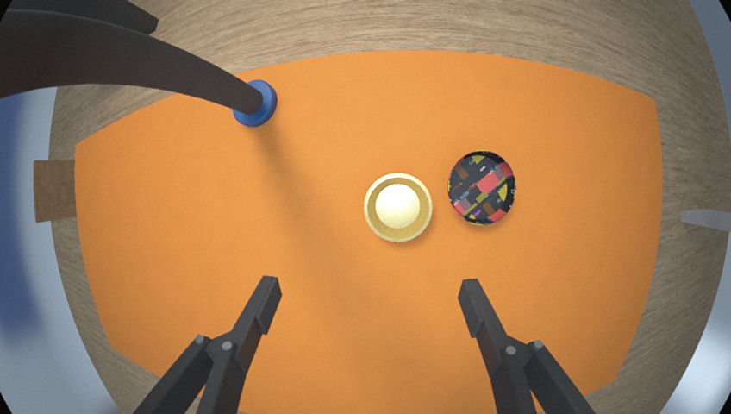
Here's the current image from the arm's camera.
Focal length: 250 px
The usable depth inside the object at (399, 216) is 2.2 cm.
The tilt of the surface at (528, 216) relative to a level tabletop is 0°.
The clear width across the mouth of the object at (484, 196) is 11.8 cm.
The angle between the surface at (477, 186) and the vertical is 90°.
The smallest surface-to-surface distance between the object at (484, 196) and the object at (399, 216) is 2.9 cm.
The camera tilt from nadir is 8°.
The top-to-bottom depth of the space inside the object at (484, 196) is 2.3 cm.
